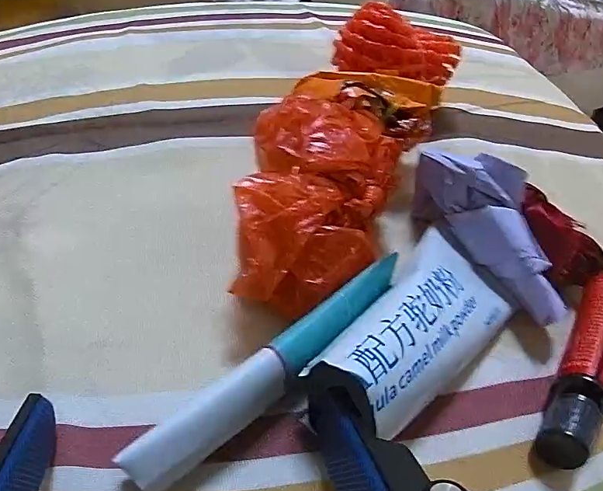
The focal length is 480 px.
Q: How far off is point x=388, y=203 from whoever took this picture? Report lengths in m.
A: Around 0.186 meters.
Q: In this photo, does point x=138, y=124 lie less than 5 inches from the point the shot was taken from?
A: No.
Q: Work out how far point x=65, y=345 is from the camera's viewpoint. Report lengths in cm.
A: Roughly 12.4 centimeters from the viewpoint.
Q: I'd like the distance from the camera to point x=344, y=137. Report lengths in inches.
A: I'd estimate 5.7 inches.
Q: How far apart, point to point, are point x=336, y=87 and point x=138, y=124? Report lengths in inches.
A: It's about 3.7 inches.
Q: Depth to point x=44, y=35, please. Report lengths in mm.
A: Somewhere near 277 millimeters.
